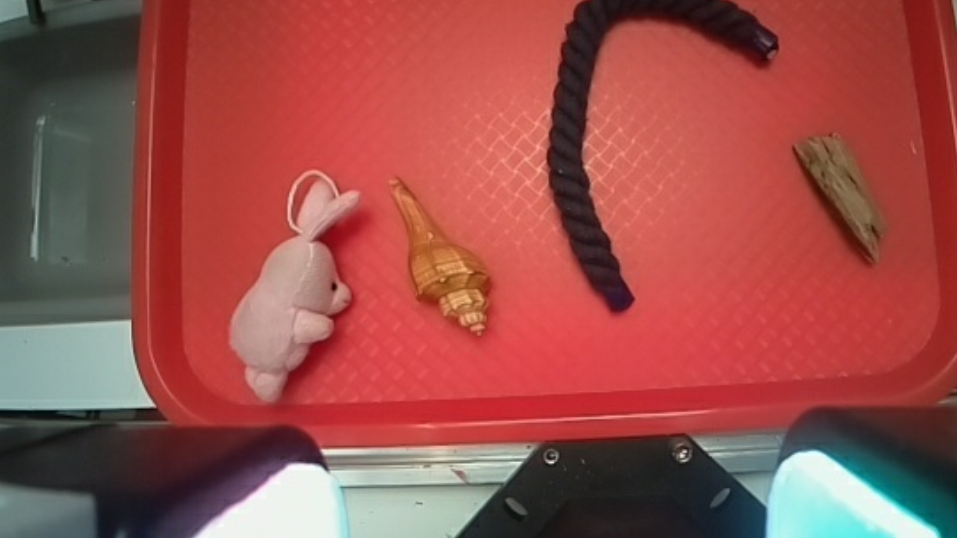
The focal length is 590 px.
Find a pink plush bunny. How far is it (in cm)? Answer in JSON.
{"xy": [292, 297], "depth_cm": 26.7}
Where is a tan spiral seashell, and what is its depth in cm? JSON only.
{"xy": [439, 270], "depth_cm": 27.7}
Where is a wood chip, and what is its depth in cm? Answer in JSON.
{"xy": [840, 192], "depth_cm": 28.1}
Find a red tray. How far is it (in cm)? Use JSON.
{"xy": [531, 405], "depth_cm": 27.9}
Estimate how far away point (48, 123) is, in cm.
31.8
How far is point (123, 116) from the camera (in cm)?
31.7
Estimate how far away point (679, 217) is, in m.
0.293
